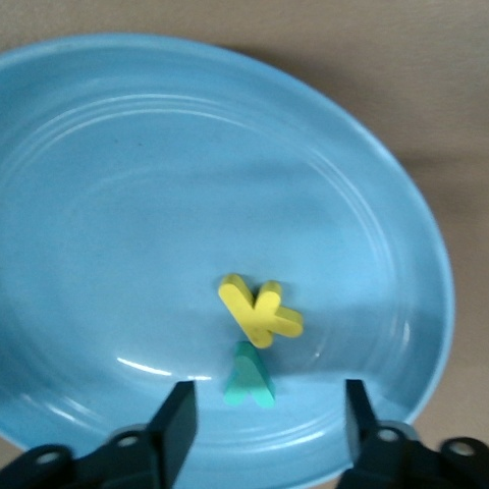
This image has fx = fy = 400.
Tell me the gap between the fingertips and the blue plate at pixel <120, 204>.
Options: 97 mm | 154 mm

97 mm

